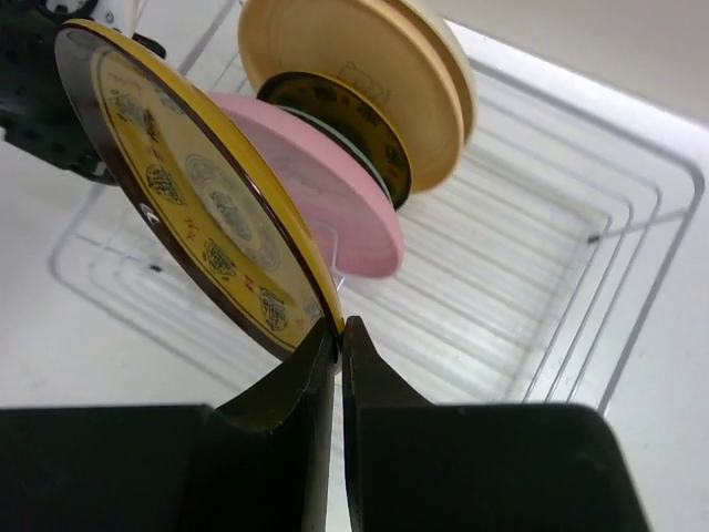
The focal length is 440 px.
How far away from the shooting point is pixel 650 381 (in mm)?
400

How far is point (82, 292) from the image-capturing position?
42.3 cm

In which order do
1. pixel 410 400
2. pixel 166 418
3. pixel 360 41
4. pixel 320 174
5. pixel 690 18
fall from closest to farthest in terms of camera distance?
pixel 166 418
pixel 410 400
pixel 320 174
pixel 360 41
pixel 690 18

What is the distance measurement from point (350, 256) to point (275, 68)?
0.164 metres

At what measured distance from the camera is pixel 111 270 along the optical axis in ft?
1.399

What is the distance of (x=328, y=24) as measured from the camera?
300mm

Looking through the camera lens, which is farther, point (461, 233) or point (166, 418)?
point (461, 233)

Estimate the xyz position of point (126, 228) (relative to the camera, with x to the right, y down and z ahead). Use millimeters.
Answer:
(-230, -40, 434)

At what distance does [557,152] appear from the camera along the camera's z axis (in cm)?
44.3

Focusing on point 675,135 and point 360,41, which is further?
point 675,135

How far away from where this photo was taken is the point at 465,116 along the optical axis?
0.305m

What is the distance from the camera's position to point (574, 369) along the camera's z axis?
1.323 ft

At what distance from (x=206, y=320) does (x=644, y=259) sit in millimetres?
426

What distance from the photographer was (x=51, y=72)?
23.0 cm

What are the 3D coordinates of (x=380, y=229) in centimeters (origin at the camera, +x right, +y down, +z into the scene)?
(1.5, -2.5, 27.5)

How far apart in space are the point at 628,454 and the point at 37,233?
60.2 cm

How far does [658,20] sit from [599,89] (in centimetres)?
9.1

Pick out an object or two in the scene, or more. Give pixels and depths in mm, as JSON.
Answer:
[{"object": "brown plate", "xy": [188, 212], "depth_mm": 203}]
